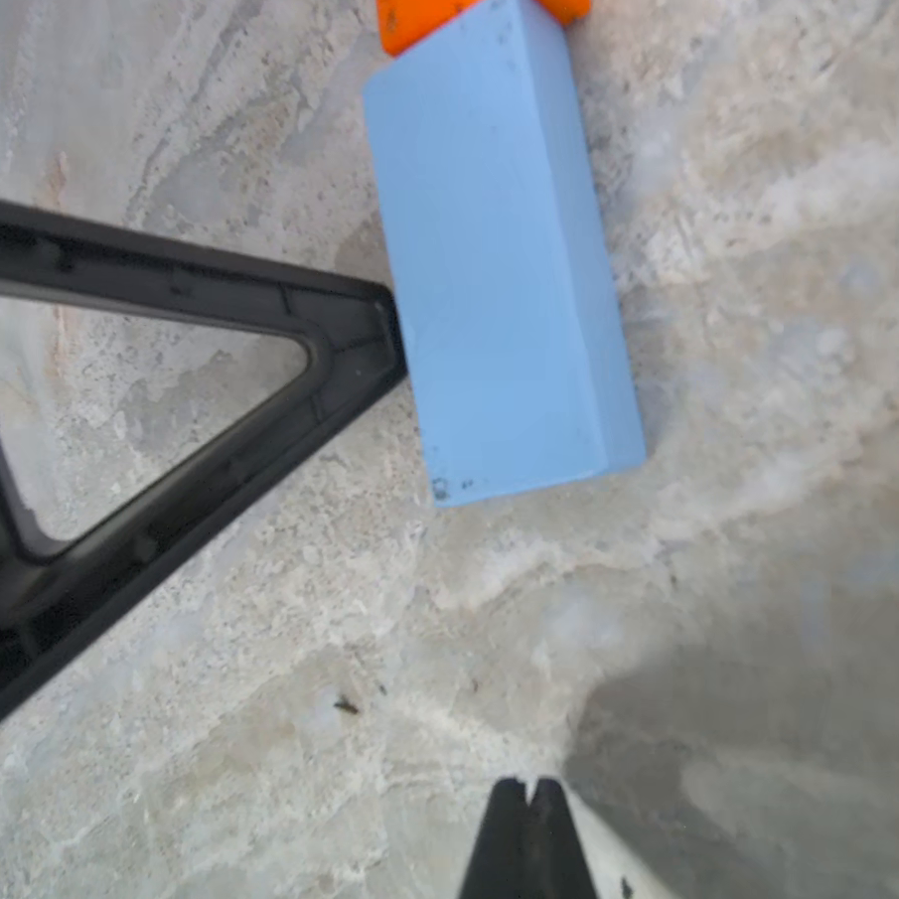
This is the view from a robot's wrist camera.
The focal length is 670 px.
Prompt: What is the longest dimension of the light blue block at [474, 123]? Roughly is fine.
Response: 60 mm

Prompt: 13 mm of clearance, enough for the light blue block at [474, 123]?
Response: no

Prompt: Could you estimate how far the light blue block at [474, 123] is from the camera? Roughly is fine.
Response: 89 mm

